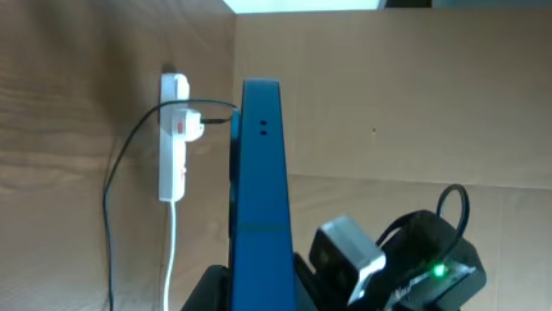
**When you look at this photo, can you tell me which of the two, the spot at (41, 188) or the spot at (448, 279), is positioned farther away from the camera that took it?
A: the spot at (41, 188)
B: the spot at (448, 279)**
A

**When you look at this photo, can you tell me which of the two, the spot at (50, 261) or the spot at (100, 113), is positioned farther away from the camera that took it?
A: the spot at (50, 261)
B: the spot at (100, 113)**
B

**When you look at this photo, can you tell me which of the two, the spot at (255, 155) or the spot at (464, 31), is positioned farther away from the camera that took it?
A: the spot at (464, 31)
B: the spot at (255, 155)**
A

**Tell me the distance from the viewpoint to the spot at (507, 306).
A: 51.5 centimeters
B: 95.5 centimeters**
B

